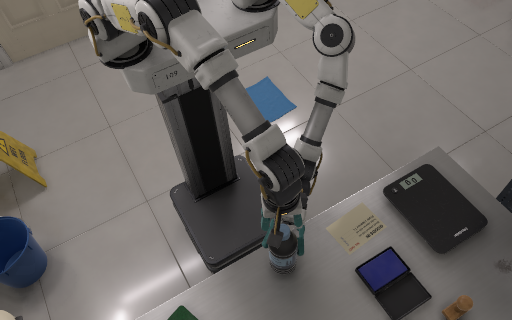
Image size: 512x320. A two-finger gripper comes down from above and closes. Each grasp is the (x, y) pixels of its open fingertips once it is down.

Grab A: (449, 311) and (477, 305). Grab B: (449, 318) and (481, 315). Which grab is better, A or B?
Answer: A

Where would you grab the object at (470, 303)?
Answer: [[452, 295], [471, 315]]

